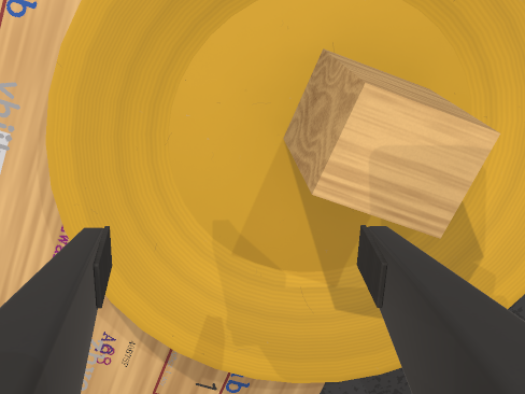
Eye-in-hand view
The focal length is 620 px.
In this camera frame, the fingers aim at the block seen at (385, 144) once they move up.
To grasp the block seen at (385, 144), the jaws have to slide right.
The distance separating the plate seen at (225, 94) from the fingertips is 11.0 centimeters.
